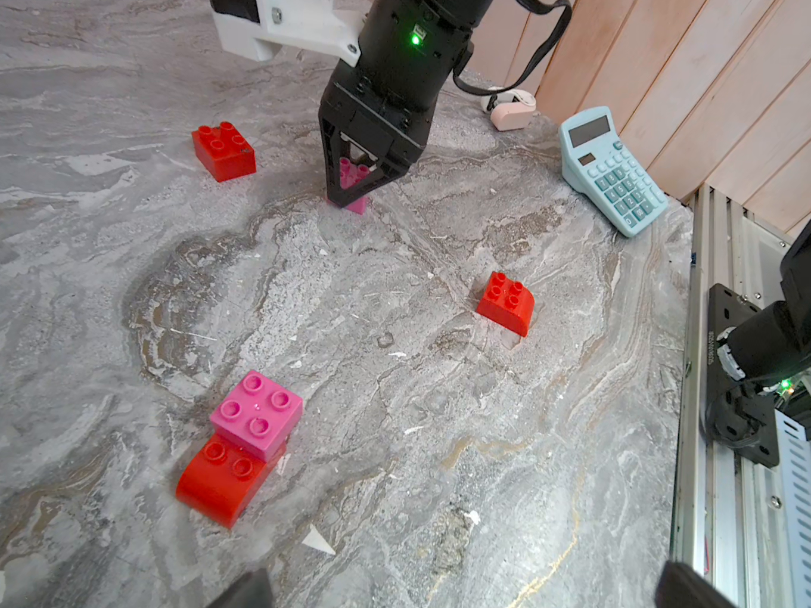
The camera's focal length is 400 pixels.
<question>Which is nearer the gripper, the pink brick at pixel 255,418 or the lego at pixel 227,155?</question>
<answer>The pink brick</answer>
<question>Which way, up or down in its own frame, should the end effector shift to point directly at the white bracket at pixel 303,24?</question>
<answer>Up</answer>
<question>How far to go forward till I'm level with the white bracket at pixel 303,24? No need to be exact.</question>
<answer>25 centimetres</answer>
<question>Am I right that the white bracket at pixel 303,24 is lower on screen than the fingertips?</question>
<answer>No</answer>
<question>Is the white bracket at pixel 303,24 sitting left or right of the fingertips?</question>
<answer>Left</answer>
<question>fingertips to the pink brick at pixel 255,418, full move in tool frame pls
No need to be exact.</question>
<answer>Left by 10 centimetres, down by 3 centimetres, forward by 10 centimetres</answer>
